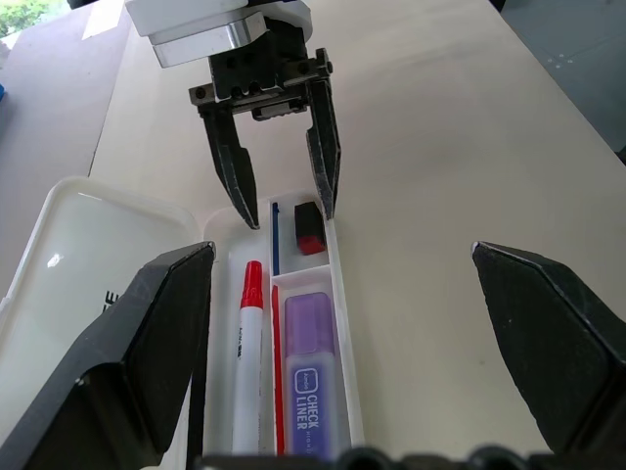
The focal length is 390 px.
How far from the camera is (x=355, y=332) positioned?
212mm

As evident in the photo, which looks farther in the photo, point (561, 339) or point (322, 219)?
point (322, 219)

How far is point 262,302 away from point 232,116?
0.359ft

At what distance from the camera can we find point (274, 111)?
0.225 metres

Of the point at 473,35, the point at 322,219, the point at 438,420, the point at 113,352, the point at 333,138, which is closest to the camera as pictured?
the point at 113,352

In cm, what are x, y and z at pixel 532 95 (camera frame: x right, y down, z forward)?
(15.3, -9.8, 26.4)

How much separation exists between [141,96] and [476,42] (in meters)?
0.337

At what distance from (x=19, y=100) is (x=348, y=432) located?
0.583 metres

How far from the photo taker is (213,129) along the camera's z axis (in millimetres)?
216

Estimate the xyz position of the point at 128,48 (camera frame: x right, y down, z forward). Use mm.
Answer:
(-236, -243, 494)

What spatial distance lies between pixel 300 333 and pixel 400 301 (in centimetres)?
5.8

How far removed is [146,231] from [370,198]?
0.474 feet

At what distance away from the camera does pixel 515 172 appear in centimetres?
23.5

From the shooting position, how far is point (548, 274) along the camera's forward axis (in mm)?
74

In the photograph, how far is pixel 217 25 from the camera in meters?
0.130

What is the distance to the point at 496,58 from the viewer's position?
0.965 ft

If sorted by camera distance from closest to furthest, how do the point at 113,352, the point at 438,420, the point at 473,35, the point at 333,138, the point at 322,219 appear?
the point at 113,352 → the point at 438,420 → the point at 333,138 → the point at 322,219 → the point at 473,35

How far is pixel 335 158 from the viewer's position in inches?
8.50

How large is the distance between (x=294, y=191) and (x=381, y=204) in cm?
6.3

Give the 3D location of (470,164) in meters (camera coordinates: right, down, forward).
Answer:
(0.102, -0.047, 0.247)

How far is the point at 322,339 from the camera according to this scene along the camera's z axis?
7.85 inches

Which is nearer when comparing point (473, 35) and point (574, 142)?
point (574, 142)

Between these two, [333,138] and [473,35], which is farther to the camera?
[473,35]
